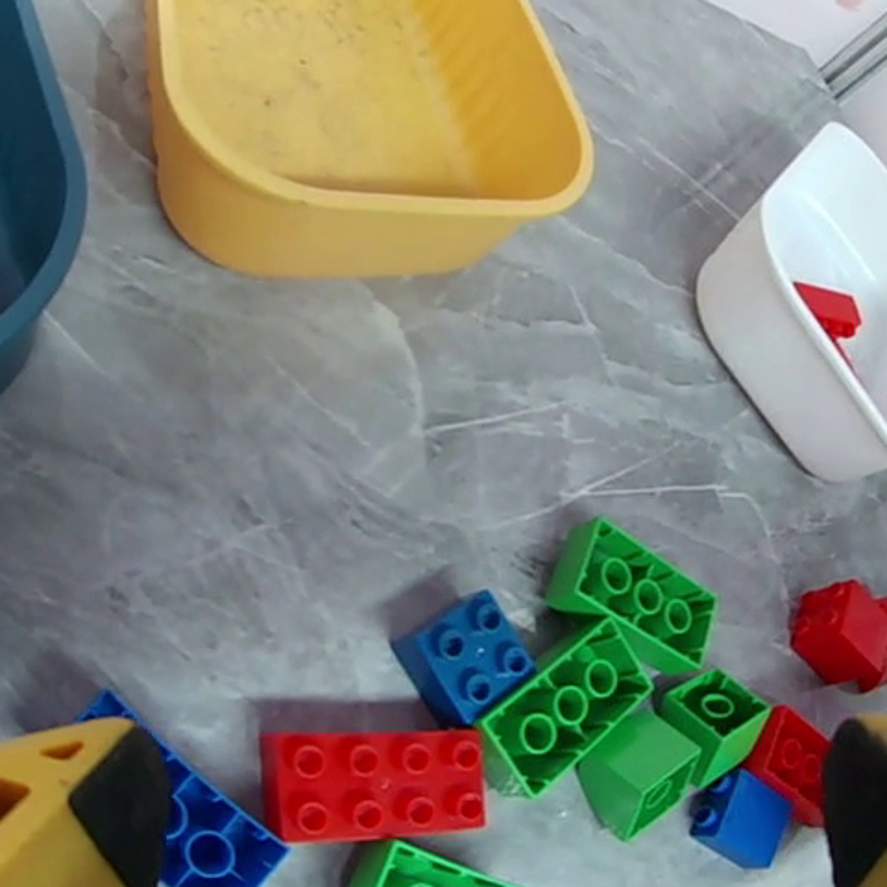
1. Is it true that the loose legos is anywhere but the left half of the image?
Yes
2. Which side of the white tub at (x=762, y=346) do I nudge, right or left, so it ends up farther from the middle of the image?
Left
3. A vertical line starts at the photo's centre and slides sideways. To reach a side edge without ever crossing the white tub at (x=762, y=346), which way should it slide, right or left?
Left
